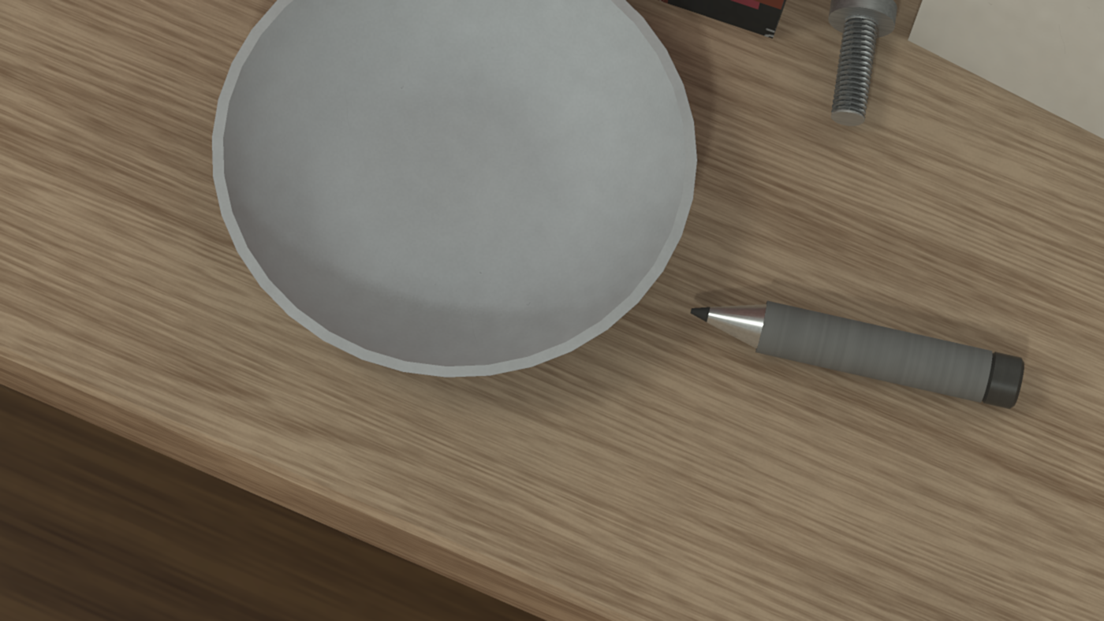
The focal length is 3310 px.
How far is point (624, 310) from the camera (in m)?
0.882
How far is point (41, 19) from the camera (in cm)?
93.8
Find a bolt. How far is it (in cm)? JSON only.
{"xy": [857, 53], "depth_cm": 93.4}
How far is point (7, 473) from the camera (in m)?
1.581
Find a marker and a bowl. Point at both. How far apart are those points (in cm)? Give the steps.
Marker: at (872, 351), depth ≈ 90.2 cm
Bowl: at (454, 173), depth ≈ 92.4 cm
Difference across the image ≈ 12.5 cm
Depth difference = 92.4 - 90.2 = 2.2 cm
Total distance = sqrt(difference across the image^2 + depth difference^2) = sqrt(12.5^2 + 2.2^2) = 12.7 cm
